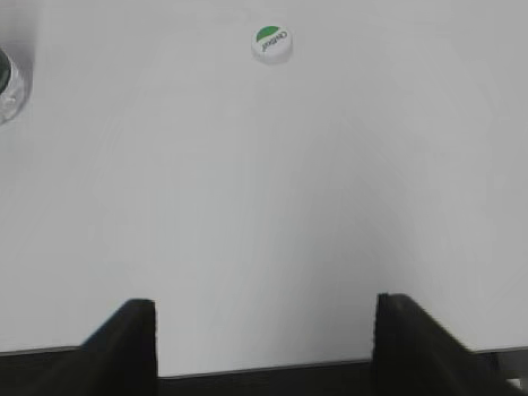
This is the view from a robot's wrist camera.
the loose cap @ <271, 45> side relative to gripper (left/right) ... right
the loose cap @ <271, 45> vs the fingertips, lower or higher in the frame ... higher
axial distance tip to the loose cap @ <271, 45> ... 0.342m
